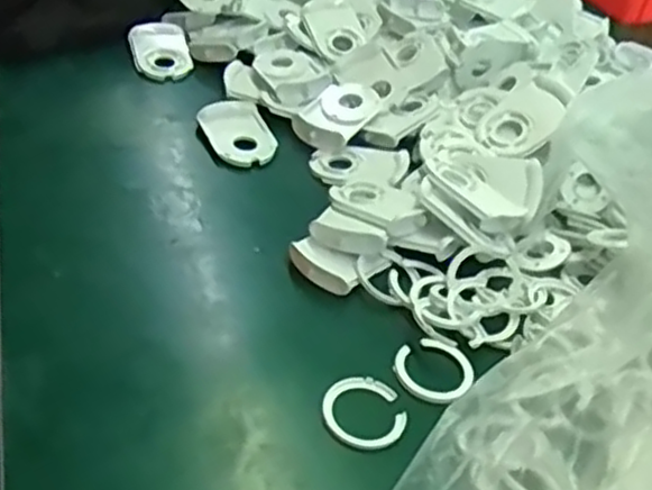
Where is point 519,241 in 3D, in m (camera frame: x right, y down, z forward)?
(0.157, -0.003, 0.647)

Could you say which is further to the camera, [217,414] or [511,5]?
[511,5]

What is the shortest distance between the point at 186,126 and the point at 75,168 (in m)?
0.131

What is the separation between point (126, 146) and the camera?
0.684 meters

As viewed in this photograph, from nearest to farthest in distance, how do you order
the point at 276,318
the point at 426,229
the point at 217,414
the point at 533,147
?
the point at 217,414 → the point at 276,318 → the point at 426,229 → the point at 533,147

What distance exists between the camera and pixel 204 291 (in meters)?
0.551

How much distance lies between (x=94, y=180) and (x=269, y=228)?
0.515 ft

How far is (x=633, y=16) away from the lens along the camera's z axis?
1.060m

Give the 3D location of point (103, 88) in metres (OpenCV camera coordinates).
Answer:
(-0.220, -0.155, 0.759)

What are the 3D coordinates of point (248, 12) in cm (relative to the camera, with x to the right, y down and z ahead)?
(-8.7, -25.8, 86.5)

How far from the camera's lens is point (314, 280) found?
567 millimetres

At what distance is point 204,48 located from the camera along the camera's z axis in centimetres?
81.6

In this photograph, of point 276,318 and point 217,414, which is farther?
point 276,318

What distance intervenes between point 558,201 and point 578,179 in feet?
0.106

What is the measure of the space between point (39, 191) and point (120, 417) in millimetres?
236

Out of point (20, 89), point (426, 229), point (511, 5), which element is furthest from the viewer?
point (511, 5)

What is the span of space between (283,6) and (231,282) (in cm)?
41.7

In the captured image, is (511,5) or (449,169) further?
(511,5)

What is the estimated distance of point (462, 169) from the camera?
0.638 m

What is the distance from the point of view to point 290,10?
85.0cm

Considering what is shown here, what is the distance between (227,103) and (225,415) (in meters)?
0.346

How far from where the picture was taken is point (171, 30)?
0.838m

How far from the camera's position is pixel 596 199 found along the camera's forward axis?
0.668 metres
